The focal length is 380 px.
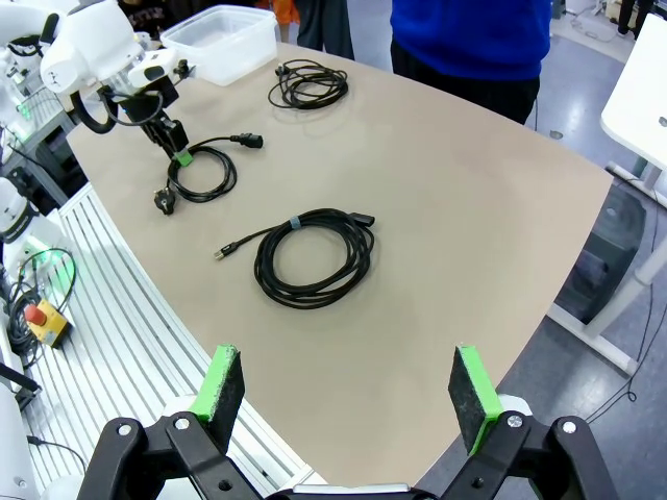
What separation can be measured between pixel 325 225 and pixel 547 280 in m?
0.298

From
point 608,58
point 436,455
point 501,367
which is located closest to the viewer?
point 436,455

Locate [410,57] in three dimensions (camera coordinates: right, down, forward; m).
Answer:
(0.184, -0.497, 0.836)

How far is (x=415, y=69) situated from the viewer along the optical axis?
854mm

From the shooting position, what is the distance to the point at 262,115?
0.694 meters

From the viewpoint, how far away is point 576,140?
1.722 m

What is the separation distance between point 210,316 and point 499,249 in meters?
0.381

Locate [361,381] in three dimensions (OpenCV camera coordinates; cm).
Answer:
(2.7, 13.3, 39.1)

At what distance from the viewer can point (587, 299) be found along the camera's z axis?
115.1 centimetres

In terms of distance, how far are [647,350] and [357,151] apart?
1.385 m

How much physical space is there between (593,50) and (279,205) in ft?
10.512

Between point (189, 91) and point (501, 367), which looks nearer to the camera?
point (501, 367)

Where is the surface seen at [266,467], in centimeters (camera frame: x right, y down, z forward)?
(-10.1, 30.4, 48.4)

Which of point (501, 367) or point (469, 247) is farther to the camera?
point (469, 247)

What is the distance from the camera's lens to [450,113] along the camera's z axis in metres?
0.610

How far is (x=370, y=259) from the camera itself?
18.52 inches

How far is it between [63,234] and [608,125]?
51.70 inches

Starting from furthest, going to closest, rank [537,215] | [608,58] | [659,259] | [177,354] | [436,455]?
[608,58] > [659,259] > [177,354] > [537,215] > [436,455]

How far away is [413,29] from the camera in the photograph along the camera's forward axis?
0.724 m

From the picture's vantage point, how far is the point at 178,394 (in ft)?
1.855

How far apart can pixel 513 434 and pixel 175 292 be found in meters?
0.491

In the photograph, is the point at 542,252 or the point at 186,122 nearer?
the point at 542,252

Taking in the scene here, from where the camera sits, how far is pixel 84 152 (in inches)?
30.94
